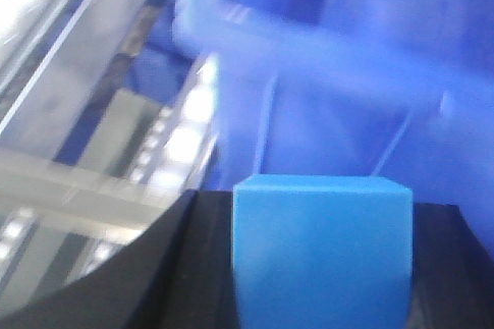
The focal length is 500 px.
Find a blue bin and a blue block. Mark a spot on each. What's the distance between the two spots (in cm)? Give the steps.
Blue bin: pixel (451, 51), depth: about 46.4 cm
Blue block: pixel (323, 242), depth: about 9.6 cm
Difference across the image: about 15.8 cm
Depth difference = 46.4 - 9.6 = 36.8 cm
Distance = sqrt(difference across the image^2 + depth difference^2) = sqrt(15.8^2 + 36.8^2) = 40.0 cm
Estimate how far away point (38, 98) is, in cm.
33.2
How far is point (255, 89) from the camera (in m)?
0.227
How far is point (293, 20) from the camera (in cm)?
44.8
